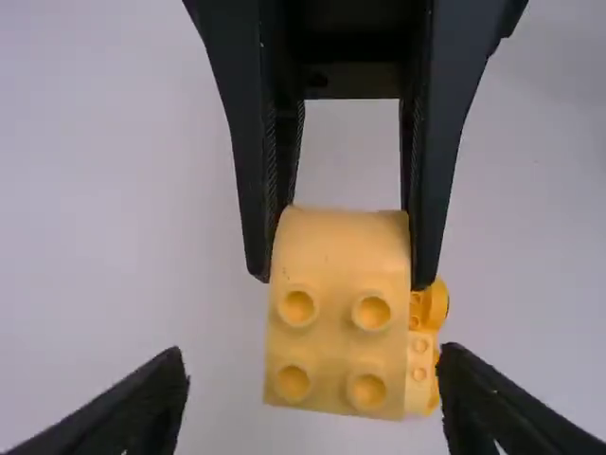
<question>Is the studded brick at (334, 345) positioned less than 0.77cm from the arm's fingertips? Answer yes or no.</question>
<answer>no</answer>
